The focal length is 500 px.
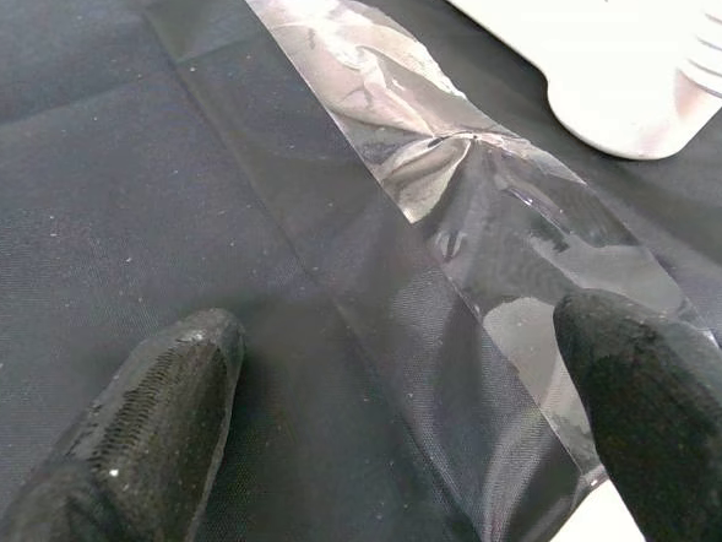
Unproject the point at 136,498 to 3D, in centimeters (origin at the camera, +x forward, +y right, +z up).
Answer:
(6.2, -2.8, -2.8)

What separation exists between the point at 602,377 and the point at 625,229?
90mm

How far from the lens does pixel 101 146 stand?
14.4cm

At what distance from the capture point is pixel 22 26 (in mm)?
167

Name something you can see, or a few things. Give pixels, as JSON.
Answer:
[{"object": "crinkled clear plastic bag", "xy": [462, 207]}]

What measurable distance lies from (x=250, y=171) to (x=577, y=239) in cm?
9.8

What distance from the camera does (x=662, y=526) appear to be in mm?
66

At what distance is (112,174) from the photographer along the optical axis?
0.138 meters

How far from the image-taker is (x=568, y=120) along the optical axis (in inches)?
6.86

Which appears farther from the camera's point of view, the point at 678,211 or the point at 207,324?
the point at 678,211

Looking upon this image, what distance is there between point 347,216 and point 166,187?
2.00 inches

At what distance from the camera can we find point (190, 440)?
0.237 feet

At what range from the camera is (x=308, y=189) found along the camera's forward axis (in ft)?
0.473

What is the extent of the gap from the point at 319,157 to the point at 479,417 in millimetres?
87

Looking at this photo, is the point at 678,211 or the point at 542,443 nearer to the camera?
the point at 542,443

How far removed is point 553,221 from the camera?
14.7cm

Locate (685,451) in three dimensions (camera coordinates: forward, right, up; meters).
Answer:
(0.063, 0.041, -0.023)
